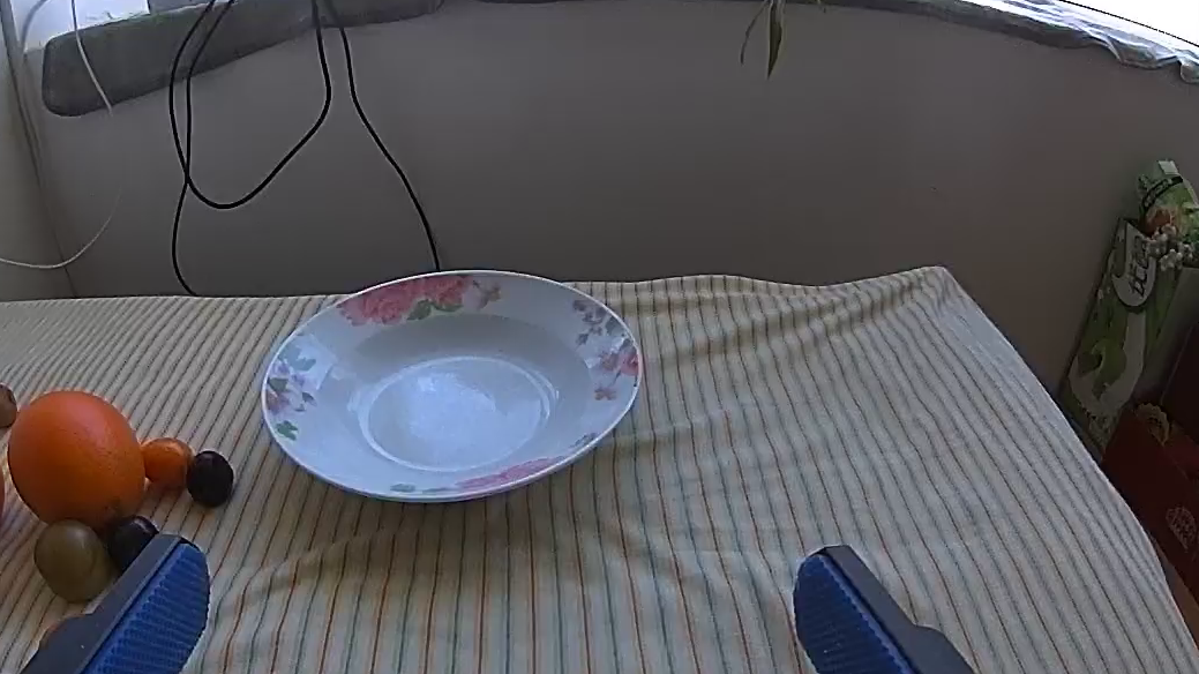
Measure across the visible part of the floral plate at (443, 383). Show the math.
Actual span ≈ 17.2 cm
Opposite edges: (262, 403), (638, 369)
Span in the image = √((638 - 262)² + (403 - 369)²) = 378 px
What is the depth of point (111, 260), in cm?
67.2
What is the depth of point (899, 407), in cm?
32.1
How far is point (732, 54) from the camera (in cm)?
53.2
